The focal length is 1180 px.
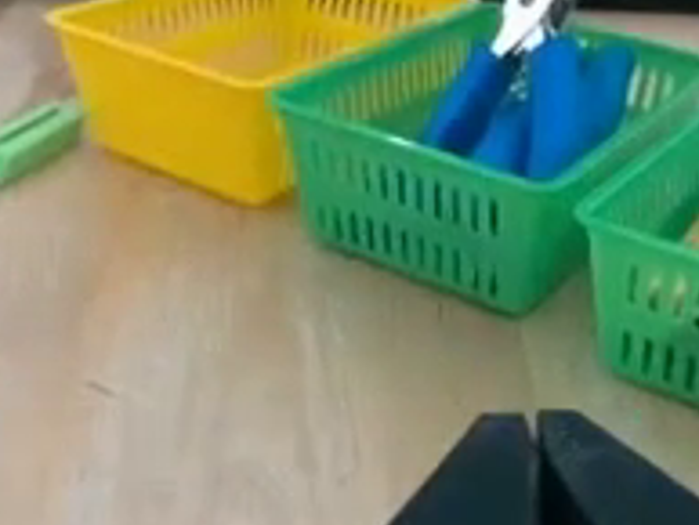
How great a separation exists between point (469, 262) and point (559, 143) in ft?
0.196

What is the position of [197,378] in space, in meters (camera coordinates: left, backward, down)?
(0.045, -0.357, 0.035)

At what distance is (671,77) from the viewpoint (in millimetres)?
453

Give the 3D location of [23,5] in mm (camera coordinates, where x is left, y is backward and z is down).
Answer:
(179, -659, -142)

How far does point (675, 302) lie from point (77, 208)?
0.231 metres

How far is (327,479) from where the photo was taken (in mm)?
318

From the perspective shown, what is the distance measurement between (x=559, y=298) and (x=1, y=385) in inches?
7.21

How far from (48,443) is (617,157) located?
0.199 metres

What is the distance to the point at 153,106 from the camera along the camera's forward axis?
454 millimetres

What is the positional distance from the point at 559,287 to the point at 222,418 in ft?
0.438

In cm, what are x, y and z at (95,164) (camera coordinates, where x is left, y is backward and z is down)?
(10.2, -48.3, -4.0)

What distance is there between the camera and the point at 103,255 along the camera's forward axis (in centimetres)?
42.1

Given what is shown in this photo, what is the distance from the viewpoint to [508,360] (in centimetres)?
36.9

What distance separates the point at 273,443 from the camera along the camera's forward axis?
331 mm

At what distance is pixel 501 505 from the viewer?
0.083m

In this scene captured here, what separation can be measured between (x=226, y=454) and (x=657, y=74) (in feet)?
0.784

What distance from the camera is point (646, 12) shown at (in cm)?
70.1

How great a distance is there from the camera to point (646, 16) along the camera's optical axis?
69.6 centimetres
